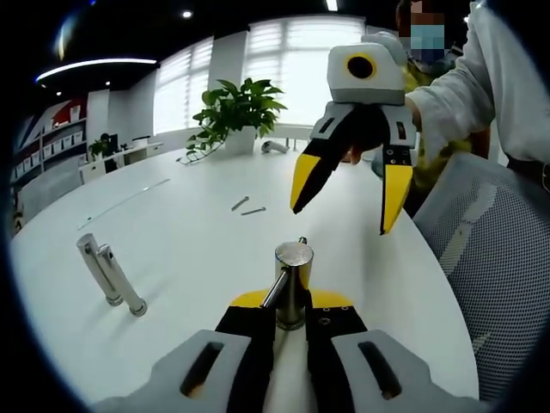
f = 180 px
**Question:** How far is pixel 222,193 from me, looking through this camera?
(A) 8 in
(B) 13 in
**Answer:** B

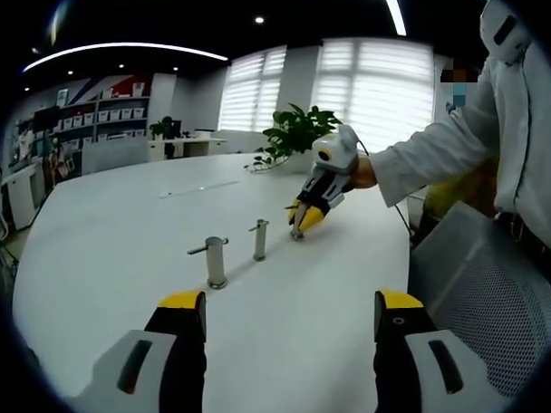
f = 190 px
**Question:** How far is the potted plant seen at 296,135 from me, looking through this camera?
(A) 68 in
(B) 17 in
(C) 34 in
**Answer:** C

